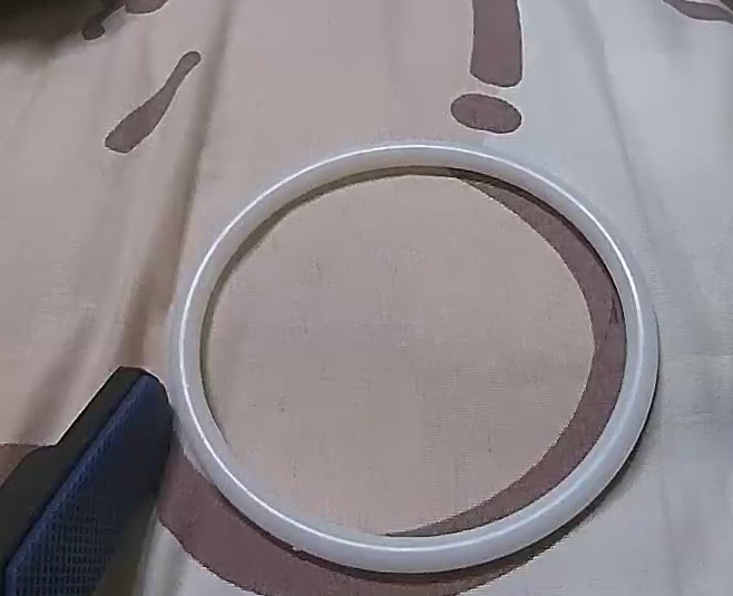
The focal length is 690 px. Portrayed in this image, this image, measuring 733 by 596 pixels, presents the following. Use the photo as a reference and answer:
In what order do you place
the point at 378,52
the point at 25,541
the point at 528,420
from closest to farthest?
the point at 25,541, the point at 528,420, the point at 378,52

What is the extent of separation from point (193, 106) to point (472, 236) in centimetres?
7.3

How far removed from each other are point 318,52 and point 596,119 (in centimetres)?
6.9

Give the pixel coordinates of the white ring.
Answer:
(413, 358)

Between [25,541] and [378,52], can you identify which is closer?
[25,541]

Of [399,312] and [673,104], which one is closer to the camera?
[399,312]

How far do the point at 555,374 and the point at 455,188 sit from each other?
4.3cm

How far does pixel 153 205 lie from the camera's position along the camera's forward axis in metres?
0.135

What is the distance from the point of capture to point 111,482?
93 millimetres

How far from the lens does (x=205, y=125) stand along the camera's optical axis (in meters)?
0.147

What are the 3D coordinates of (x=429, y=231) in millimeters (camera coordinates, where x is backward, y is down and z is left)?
(-125, -12, -11)

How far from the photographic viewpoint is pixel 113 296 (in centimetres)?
12.3

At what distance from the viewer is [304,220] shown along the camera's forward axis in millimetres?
129

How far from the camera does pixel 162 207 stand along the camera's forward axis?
0.440ft

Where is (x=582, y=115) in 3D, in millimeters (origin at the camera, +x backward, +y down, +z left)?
(-138, -38, -46)

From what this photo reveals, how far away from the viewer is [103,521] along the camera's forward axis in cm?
8.9

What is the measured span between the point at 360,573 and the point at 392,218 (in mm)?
64

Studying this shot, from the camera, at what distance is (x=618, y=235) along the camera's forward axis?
0.388 ft
